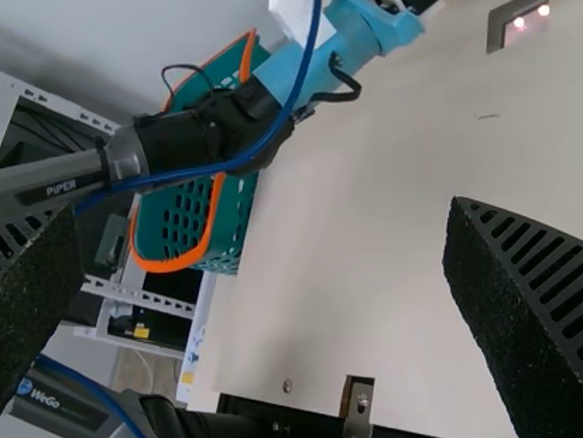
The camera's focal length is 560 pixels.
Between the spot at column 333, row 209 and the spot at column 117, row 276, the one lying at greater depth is the spot at column 117, row 276.
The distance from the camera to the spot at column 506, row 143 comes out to 48 cm.
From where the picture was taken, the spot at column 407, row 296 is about 51 cm away.
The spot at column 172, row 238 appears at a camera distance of 97 cm.
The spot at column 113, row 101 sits 147 cm from the camera.
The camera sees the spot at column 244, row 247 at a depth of 77 cm.
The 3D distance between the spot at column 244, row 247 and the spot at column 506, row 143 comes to 40 cm.
